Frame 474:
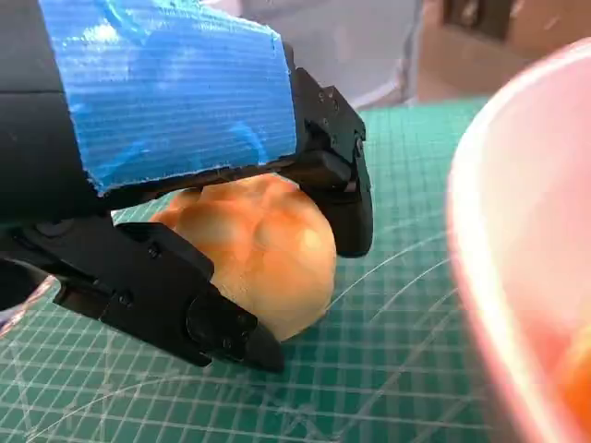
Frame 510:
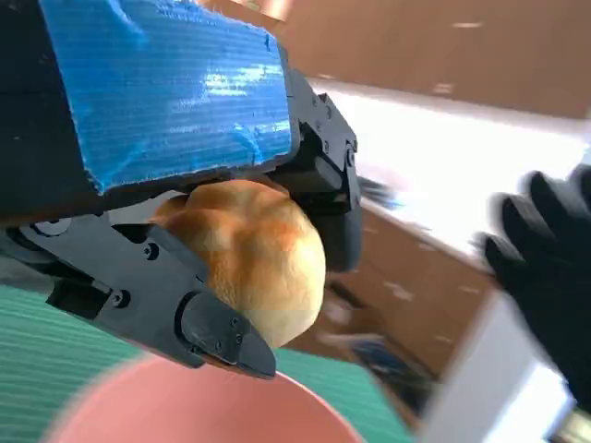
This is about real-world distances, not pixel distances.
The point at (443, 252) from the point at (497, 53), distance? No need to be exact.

97 cm.

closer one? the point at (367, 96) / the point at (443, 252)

The point at (443, 252).

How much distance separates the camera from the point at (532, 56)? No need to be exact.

156 cm.

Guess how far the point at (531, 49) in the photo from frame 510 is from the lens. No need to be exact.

157 cm.

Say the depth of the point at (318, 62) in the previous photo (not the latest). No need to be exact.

83 cm.

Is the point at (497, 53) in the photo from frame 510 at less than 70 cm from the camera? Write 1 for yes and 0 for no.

0

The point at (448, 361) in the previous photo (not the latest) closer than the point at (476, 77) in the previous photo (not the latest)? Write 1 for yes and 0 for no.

1

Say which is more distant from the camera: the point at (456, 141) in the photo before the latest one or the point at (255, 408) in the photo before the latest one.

The point at (456, 141) in the photo before the latest one.

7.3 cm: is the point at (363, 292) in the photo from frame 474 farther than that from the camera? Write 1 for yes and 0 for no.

1

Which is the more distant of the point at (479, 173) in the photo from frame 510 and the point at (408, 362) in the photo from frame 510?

The point at (479, 173) in the photo from frame 510.

